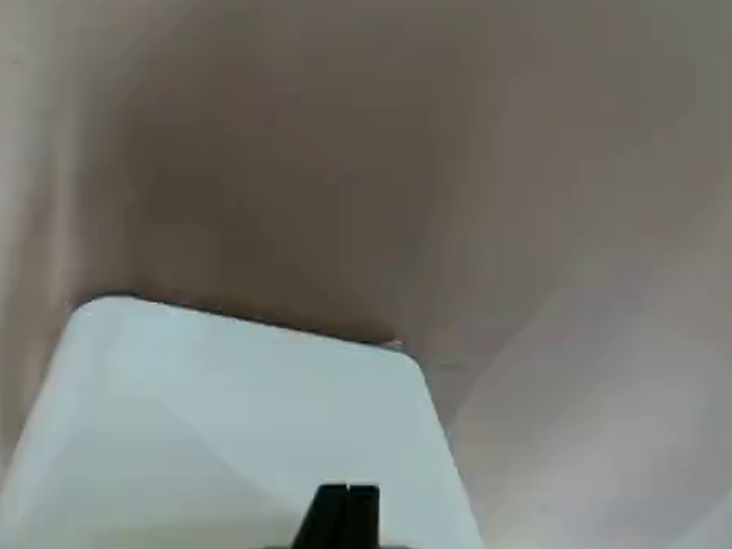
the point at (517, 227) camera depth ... 22.2 centimetres.
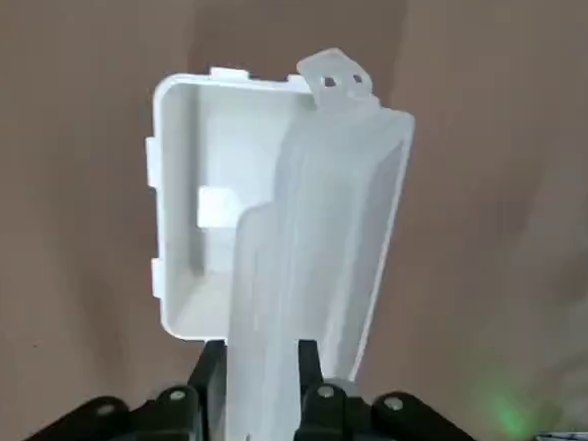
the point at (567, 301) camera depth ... 49.3 centimetres.
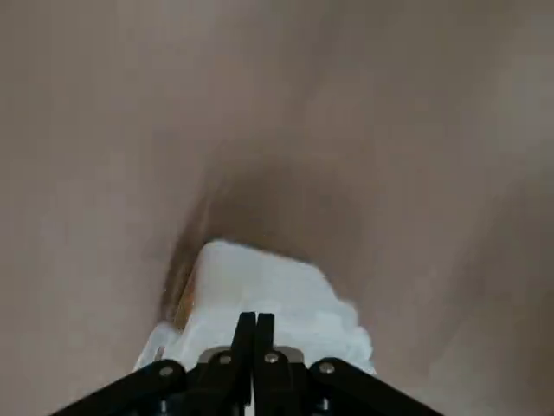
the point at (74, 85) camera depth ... 24.9 centimetres.
